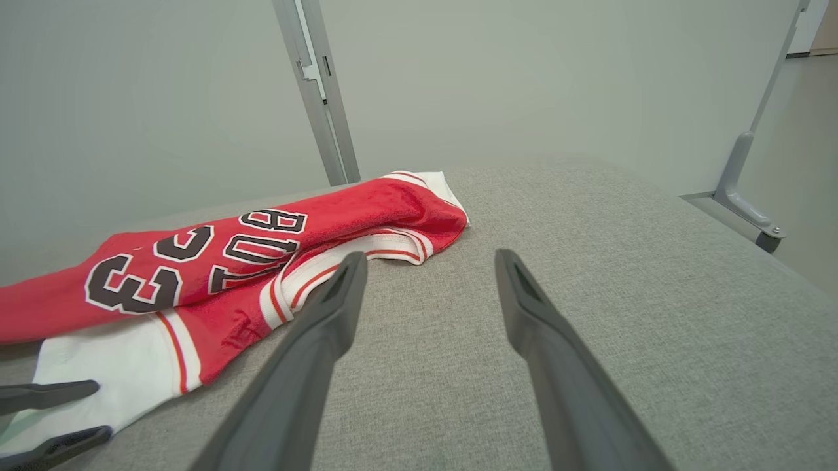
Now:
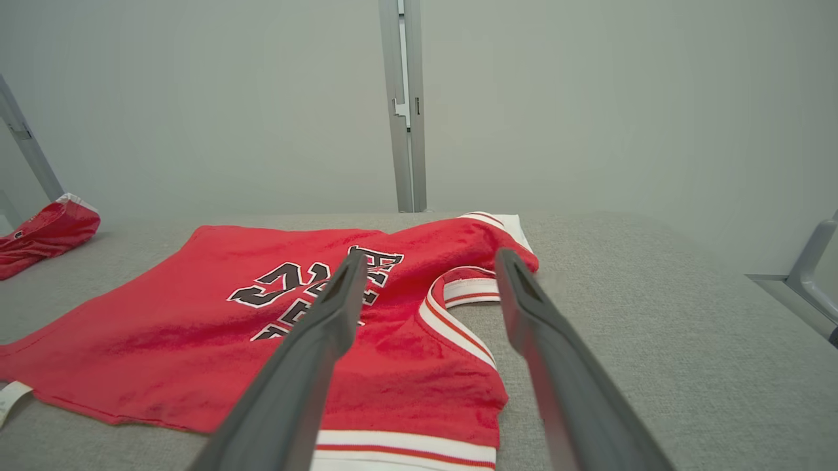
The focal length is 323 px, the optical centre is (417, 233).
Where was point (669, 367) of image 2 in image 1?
[611, 304]
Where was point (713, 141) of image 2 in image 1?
[633, 69]
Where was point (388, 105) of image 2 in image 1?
[293, 69]
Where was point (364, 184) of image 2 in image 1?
[287, 164]
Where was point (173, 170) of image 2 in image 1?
[61, 182]
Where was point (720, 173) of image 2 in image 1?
[643, 100]
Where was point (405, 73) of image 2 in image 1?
[307, 30]
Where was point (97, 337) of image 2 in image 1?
out of view
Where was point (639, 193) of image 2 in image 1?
[570, 132]
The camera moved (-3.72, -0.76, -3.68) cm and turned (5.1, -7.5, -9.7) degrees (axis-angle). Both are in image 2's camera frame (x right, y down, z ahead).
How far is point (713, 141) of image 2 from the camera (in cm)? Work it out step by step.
Match in image 1: (633, 69)
Lens distortion: too large to triangulate
Estimated depth ~ 67.7 cm
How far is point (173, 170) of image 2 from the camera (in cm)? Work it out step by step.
Match in image 1: (61, 182)
Lens distortion: too large to triangulate
Estimated depth ~ 81.9 cm
